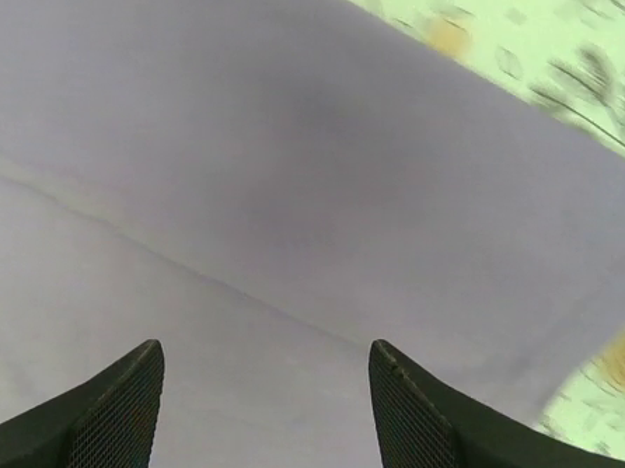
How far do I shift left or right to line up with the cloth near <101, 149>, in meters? Left by 0.065 metres.
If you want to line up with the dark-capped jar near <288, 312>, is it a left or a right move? No dark-capped jar visible.
